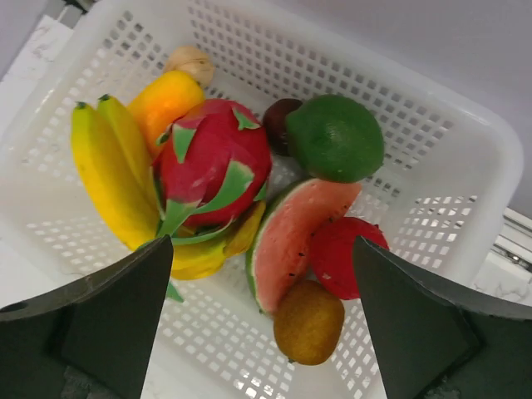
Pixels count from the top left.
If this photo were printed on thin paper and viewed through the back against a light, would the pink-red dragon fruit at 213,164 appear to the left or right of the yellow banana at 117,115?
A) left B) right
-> A
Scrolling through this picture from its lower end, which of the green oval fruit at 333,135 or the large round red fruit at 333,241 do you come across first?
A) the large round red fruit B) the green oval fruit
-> A
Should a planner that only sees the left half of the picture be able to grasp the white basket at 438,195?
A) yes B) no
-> B
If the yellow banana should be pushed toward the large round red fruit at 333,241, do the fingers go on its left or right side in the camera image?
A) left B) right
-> A
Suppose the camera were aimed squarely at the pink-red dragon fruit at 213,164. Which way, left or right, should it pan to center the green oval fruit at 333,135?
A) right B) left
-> A
